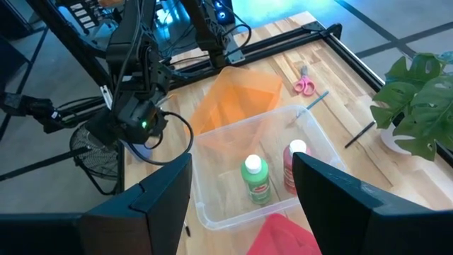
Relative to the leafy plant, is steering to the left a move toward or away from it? away from
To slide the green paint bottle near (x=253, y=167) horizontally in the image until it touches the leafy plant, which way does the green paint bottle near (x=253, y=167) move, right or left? right
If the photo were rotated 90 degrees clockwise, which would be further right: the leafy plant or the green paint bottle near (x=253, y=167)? the leafy plant
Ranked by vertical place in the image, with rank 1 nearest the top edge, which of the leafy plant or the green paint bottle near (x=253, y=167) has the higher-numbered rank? the green paint bottle
